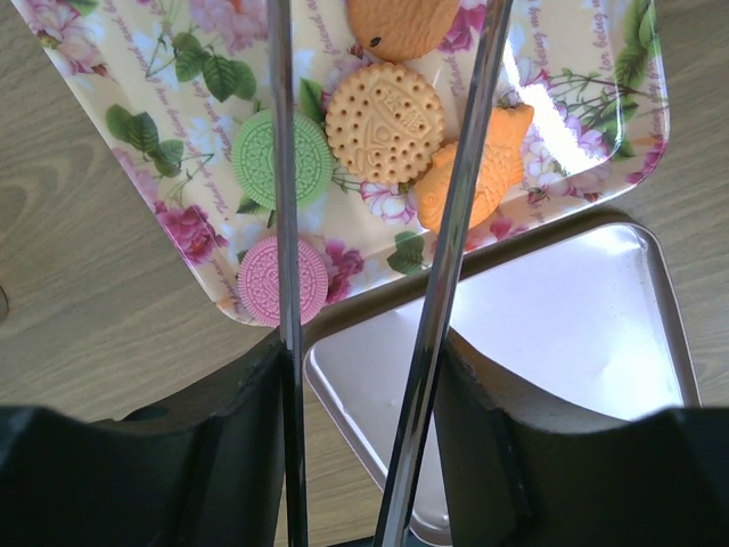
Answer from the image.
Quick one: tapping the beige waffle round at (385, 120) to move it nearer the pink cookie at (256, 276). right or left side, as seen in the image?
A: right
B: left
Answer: A
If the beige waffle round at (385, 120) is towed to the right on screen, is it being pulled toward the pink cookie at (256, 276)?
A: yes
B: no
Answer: B
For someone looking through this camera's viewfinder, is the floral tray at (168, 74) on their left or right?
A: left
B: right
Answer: A
